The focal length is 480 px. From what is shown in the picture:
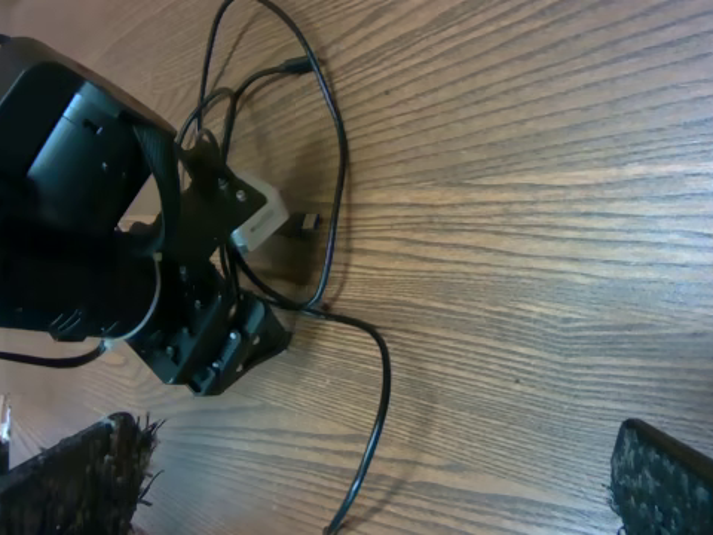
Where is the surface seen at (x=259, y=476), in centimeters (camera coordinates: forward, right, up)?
(40.2, -7.9, -17.2)

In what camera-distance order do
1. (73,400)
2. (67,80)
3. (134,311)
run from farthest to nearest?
(73,400) → (134,311) → (67,80)

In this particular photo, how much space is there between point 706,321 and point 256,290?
310 millimetres

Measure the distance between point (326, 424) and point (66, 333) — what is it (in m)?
0.180

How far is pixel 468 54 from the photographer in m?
0.269

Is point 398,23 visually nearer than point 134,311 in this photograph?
No

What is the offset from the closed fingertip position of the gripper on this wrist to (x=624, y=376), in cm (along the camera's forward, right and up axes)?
(12.1, 11.9, -1.6)

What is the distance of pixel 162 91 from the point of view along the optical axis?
50.6 cm

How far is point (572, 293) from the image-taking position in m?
0.231

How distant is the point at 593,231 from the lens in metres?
0.224

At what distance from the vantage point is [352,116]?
329mm

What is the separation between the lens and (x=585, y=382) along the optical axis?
227 millimetres

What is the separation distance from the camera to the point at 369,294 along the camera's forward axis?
0.320m

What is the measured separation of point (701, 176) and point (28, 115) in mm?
272

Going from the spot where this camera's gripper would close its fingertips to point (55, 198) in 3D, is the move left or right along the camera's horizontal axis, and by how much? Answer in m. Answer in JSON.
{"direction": "left", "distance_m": 0.130}

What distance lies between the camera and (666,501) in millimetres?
75

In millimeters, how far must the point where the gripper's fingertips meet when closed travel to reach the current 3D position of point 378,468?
242

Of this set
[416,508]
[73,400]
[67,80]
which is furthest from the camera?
[73,400]

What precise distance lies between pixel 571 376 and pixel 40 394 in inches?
32.00

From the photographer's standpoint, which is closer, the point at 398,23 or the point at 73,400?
the point at 398,23

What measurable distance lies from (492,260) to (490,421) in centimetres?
8.9

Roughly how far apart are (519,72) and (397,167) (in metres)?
0.091

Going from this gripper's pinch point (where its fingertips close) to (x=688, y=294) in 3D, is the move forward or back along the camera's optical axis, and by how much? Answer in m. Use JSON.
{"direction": "forward", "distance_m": 0.103}

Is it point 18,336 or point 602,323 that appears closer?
point 602,323

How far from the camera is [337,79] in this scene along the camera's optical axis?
33.8 cm

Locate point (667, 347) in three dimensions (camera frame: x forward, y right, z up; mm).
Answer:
(204, 138, -35)

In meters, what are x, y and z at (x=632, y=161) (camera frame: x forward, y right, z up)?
(0.213, 0.127, 0.049)
